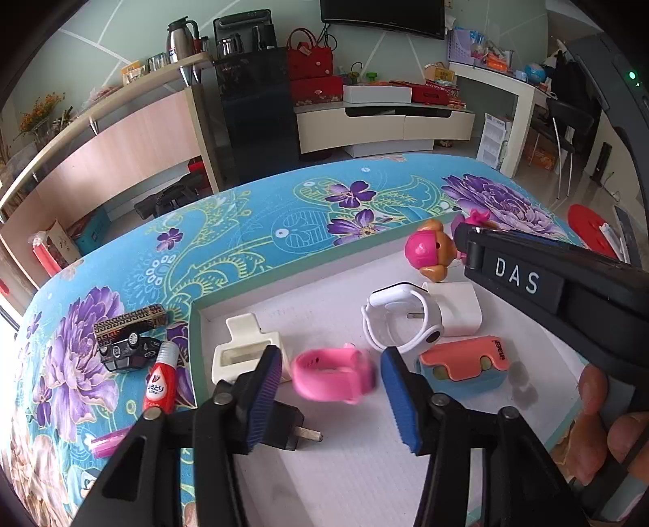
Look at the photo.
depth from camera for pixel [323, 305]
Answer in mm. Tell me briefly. Maybe 210 millimetres.
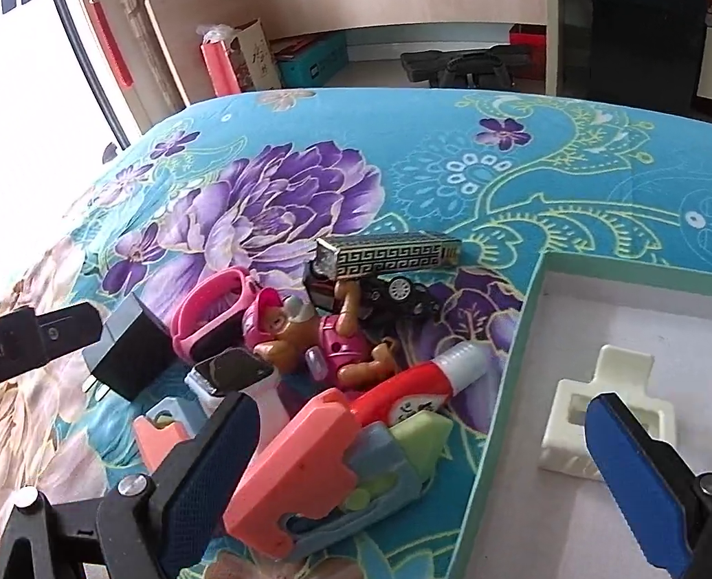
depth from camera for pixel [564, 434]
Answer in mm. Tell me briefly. Maybe 127 millimetres.
